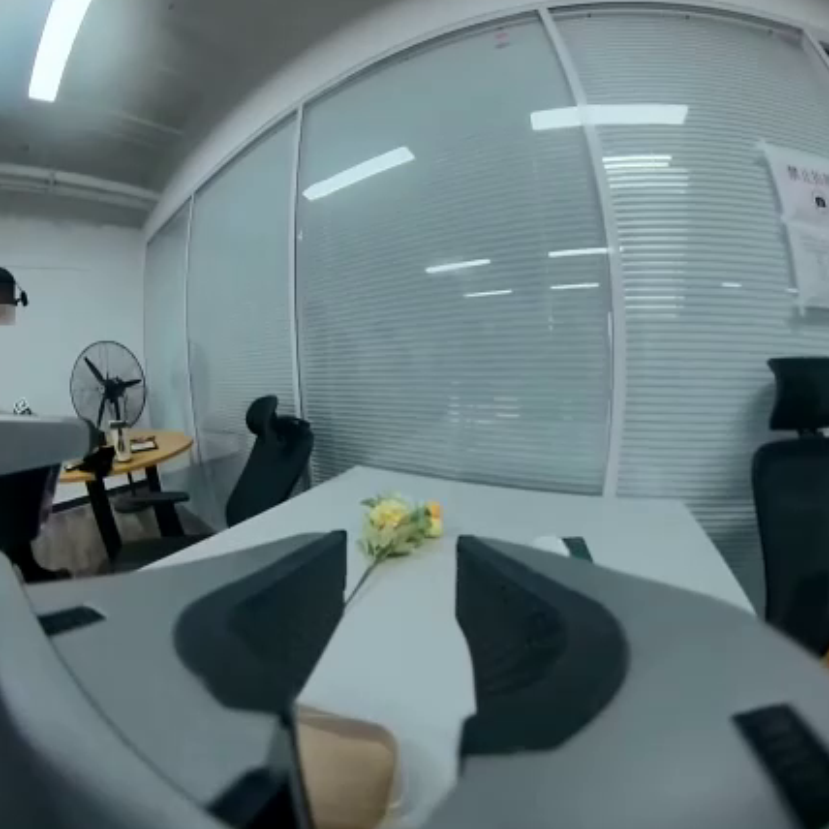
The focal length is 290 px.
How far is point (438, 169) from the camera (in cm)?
78.2
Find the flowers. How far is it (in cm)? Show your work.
Position in the image: (398, 525)
Opposite edges: (393, 493), (404, 555)
Apparent size = sqrt((404 - 393)**2 + (555 - 493)**2) = 63 px
Real size ~ 11.8 cm
Distance = focal length * real size / apparent size = 290 * 11.8 / 63 = 54.3 cm
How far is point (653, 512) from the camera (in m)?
0.547
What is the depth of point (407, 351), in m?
0.901
